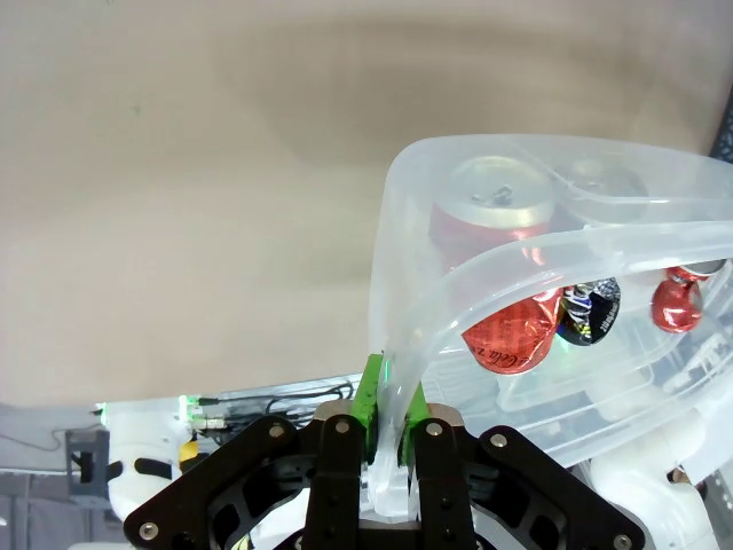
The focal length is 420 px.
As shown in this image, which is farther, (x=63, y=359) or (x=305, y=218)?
(x=63, y=359)

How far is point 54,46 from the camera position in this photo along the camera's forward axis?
17.1 cm

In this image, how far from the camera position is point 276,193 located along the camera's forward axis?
0.293 metres

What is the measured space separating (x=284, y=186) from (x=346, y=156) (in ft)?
0.162

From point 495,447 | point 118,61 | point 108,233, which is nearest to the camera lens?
point 495,447

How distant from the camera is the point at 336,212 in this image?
0.318m

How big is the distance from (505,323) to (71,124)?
0.293 m

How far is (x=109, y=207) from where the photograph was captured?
0.261m

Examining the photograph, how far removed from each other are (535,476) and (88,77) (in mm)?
295

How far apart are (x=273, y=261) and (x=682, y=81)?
1.414 ft

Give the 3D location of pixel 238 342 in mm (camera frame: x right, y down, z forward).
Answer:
(-127, 61, 397)

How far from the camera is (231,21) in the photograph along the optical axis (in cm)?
20.0

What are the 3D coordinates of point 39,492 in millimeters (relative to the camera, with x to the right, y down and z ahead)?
(-2543, 1640, 2183)

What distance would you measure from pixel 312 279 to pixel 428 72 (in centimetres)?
19.7

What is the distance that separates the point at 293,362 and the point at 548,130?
34.4 centimetres

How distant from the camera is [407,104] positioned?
267mm

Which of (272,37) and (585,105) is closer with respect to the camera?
(272,37)

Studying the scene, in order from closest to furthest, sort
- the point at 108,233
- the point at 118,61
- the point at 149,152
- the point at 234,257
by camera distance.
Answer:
the point at 118,61 < the point at 149,152 < the point at 108,233 < the point at 234,257

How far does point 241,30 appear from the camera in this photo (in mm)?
206

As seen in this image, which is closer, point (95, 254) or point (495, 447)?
point (495, 447)

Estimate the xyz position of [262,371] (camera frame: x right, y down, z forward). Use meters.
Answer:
(-0.115, 0.101, 0.445)

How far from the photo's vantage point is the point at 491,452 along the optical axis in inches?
3.91

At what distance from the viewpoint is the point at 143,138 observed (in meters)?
0.235
